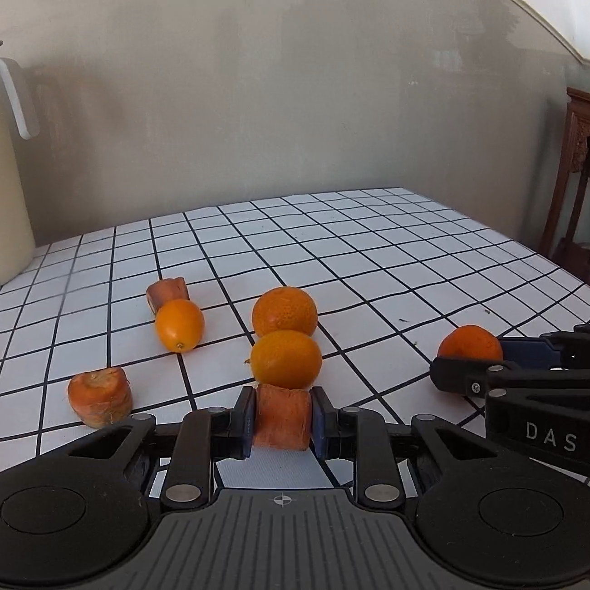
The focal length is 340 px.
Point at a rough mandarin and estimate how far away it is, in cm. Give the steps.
Pixel: (284, 311)
Edge pixels: (251, 311), (316, 310)
Size in the image = sqrt((316 - 251)^2 + (311 - 310)^2) = 65 px
Real size: about 3.9 cm
Depth = focal length * real size / size in the image = 340 * 3.9 / 65 = 20.4 cm
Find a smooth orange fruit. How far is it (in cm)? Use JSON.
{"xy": [286, 360], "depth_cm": 16.7}
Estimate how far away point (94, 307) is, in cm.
25.1
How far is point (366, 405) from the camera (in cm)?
17.5
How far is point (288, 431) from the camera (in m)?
0.123
